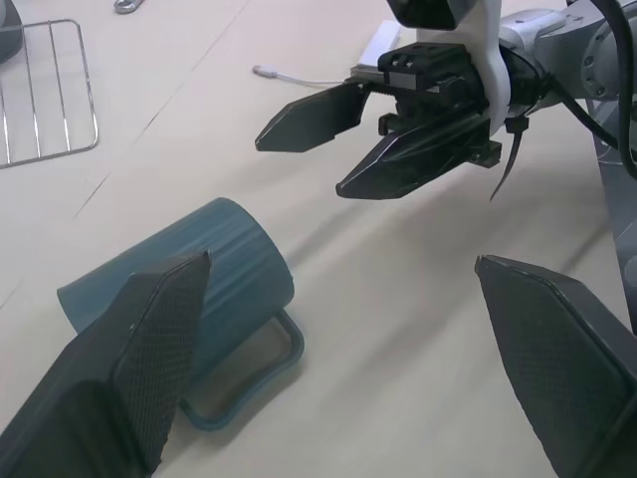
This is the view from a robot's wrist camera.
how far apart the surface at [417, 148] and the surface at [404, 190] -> roughly 20 mm
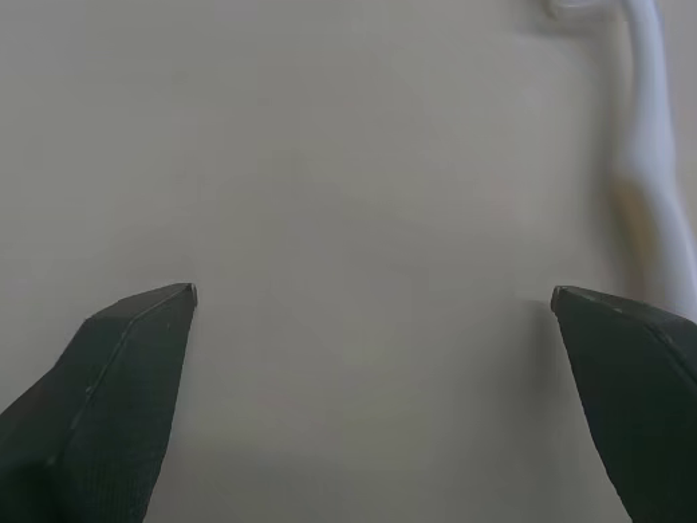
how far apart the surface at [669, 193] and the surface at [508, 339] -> roughly 42 mm
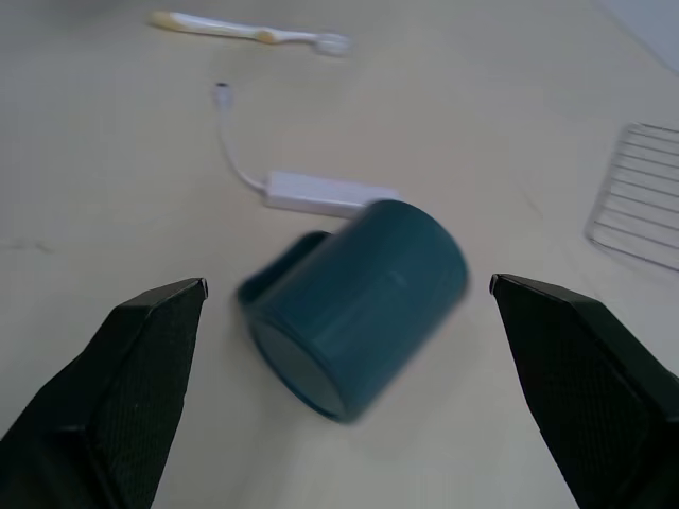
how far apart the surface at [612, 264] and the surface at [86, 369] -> roughly 339 mm
